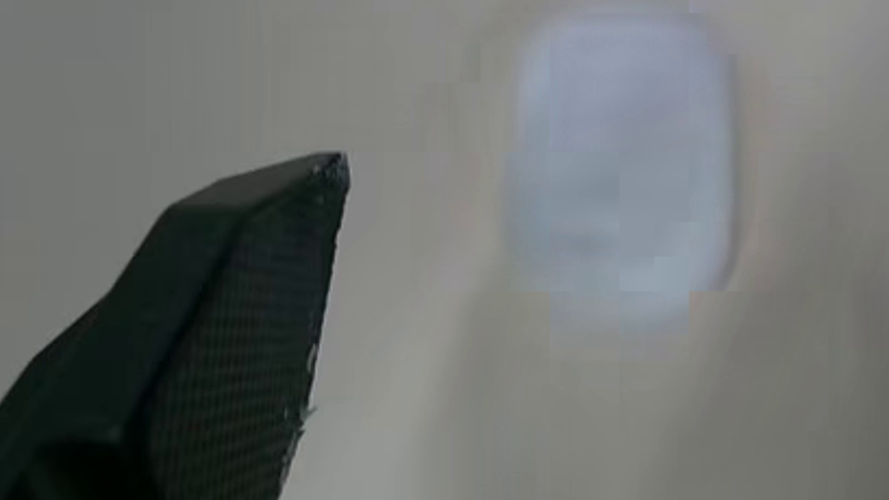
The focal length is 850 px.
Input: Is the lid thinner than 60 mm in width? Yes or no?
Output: Yes
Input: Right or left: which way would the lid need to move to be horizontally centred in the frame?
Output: Left
